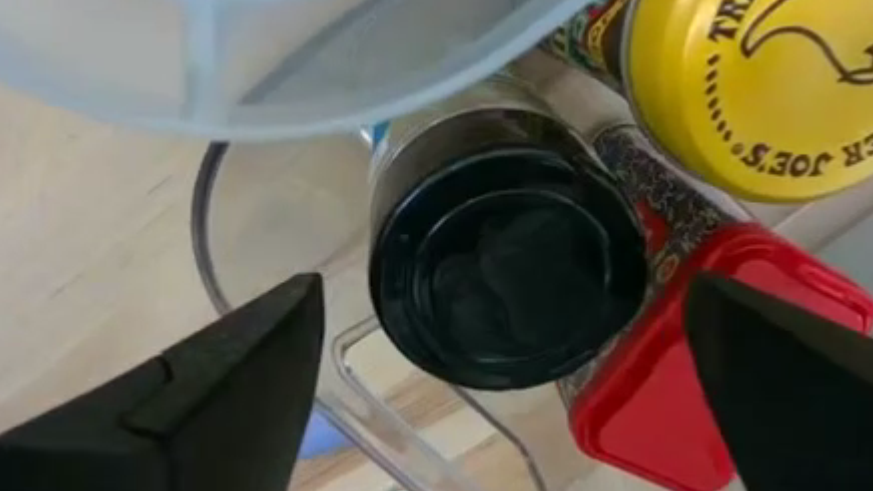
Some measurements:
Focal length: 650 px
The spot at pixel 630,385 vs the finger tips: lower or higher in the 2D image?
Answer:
Lower
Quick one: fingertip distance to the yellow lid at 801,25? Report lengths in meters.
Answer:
0.060 m
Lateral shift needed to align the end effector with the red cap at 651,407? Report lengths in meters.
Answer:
Right 0.039 m
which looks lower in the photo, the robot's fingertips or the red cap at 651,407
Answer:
The red cap at 651,407
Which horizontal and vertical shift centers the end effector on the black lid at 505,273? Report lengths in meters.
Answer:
Left 0.001 m, then up 0.006 m
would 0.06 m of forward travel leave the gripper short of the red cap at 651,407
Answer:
No
